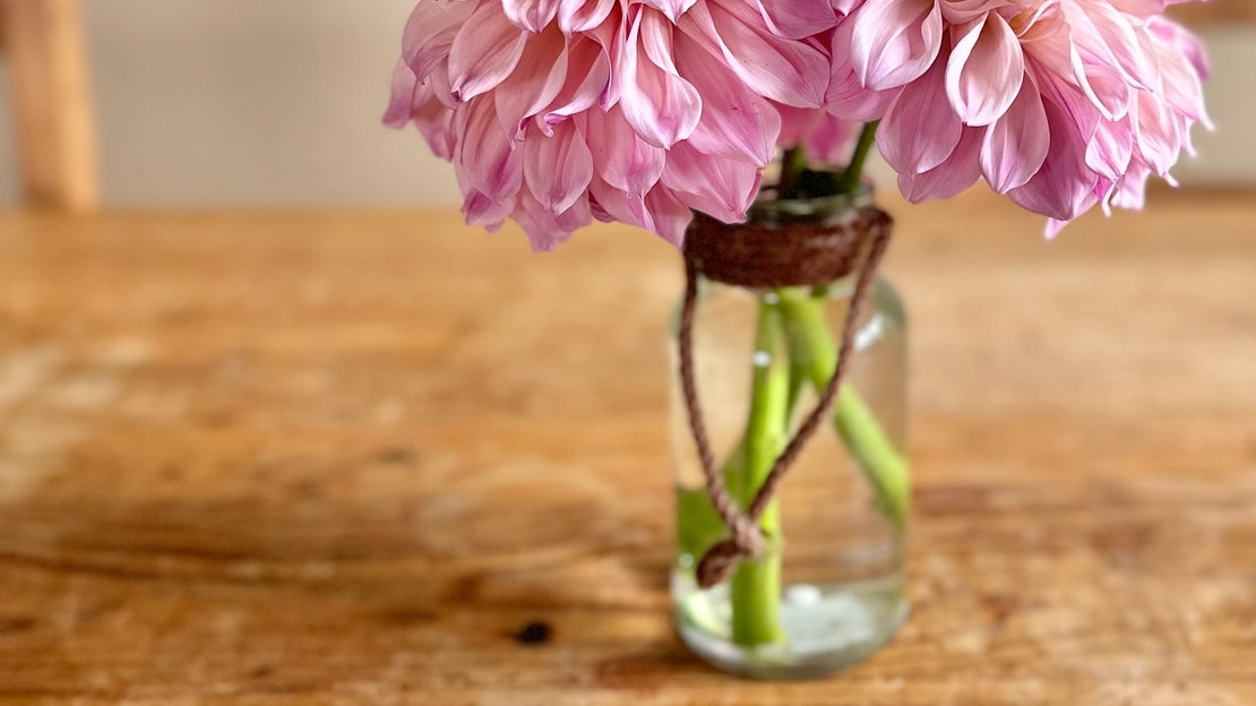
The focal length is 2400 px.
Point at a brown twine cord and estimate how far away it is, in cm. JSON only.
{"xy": [766, 274], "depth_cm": 65.3}
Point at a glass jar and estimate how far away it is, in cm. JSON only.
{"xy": [755, 424], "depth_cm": 68.0}
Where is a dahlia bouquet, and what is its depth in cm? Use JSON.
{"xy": [771, 82], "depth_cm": 58.2}
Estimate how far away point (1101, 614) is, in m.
0.712
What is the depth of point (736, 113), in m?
0.586
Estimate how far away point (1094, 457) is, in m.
0.809
